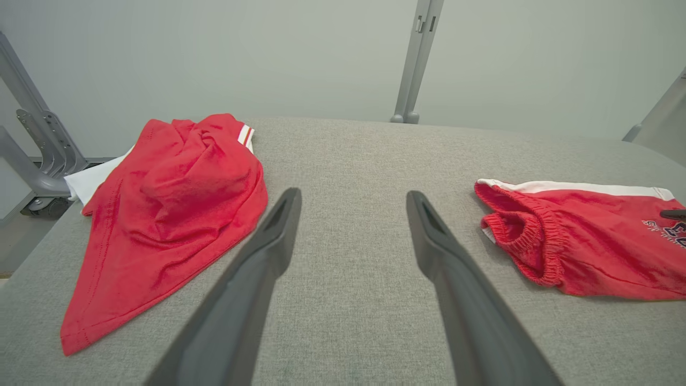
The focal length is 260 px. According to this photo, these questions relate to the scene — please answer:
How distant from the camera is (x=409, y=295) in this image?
0.231 meters

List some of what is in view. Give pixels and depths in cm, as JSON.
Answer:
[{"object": "crumpled garment", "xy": [177, 199], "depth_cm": 23.2}, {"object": "shorts", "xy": [589, 252], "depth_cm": 23.7}, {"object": "metal post", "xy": [415, 59], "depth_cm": 67.1}]

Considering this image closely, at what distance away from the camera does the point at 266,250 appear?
7.6cm

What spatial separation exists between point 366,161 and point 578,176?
1.074 ft

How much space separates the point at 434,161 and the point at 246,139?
267 mm

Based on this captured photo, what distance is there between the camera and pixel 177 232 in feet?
0.790

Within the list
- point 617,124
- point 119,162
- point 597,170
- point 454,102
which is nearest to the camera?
point 119,162

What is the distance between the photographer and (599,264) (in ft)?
0.751

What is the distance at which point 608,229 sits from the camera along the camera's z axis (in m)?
0.245

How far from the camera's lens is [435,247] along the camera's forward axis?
0.246 ft

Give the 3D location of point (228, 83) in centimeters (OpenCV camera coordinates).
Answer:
(-28.6, -25.5, 65.2)

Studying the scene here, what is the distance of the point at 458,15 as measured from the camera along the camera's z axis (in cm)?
61.7

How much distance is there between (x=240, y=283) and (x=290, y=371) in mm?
165

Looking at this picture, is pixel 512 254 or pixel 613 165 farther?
pixel 613 165

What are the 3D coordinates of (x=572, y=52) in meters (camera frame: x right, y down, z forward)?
(0.652, -0.375, 0.699)

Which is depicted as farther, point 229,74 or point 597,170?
point 229,74

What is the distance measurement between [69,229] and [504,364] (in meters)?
0.398

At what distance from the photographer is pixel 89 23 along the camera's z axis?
52.4cm
